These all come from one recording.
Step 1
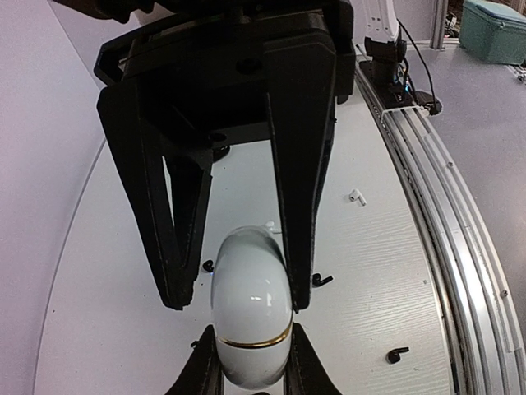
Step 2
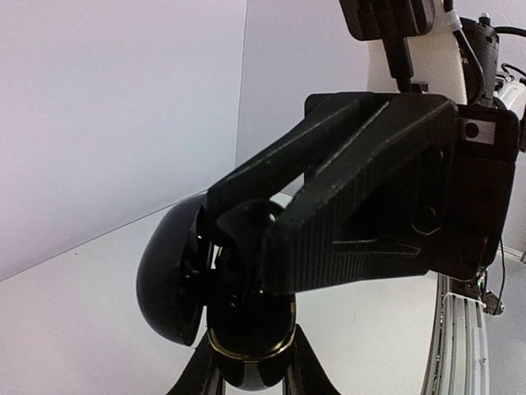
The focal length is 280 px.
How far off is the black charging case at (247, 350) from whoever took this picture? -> Depth: 0.061 metres.
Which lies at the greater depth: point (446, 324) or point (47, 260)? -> Point (47, 260) is more distant.
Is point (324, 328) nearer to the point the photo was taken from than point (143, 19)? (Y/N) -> Y.
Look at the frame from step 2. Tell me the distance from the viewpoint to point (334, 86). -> Point (334, 86) sits about 0.753 metres away.
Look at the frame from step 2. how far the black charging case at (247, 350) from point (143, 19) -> I'd say 0.686 metres.
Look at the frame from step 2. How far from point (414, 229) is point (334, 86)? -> Best guess: 0.759 metres.
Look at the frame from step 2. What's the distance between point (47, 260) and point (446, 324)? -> The distance is about 0.813 metres.
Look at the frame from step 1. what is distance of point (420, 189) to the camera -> It's 0.417 metres away.
